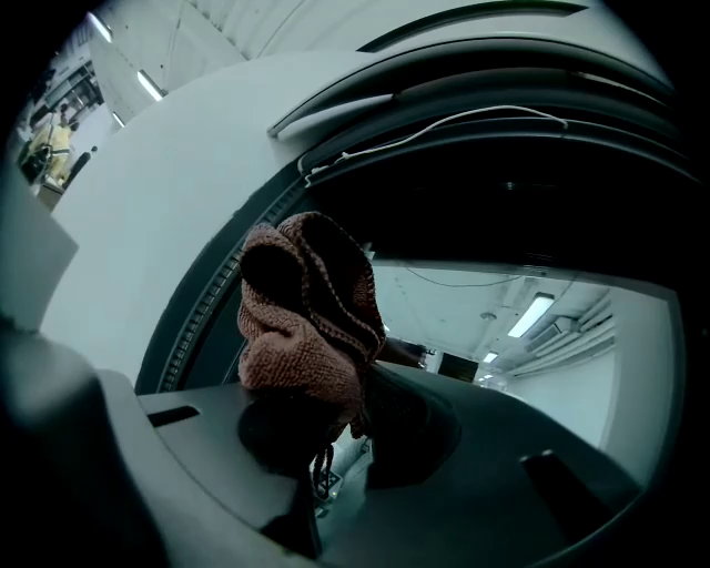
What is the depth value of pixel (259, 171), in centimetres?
23.5 centimetres
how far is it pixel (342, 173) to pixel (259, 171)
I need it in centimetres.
15.7 centimetres
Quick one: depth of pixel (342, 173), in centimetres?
20.5 centimetres
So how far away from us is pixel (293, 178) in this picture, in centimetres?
27.4 centimetres
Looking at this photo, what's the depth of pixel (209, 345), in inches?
7.3 inches
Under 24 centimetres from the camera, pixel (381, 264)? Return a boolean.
False
